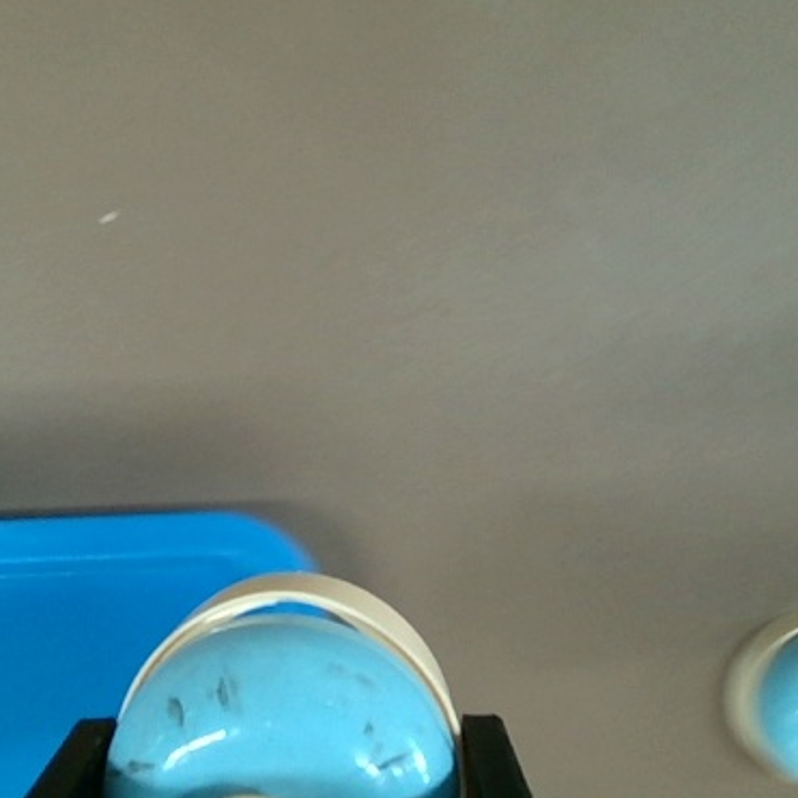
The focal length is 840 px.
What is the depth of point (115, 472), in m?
0.30
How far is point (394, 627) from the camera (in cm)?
14.6
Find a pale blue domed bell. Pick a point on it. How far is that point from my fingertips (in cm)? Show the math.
Where the fingertips would meet: pixel (288, 749), depth: about 16.4 cm
Pale blue domed bell: pixel (287, 777), depth: about 11.7 cm
Forward = object depth - fingertip depth = 11.7 - 16.4 = -4.7 cm
Right of the fingertips: about 0.3 cm
Down from the fingertips: about -1.3 cm
Total distance = sqrt(forward^2 + right^2 + down^2) = sqrt((-4.7)^2 + 0.3^2 + (-1.3)^2) = 4.9 cm
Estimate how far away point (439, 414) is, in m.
0.30
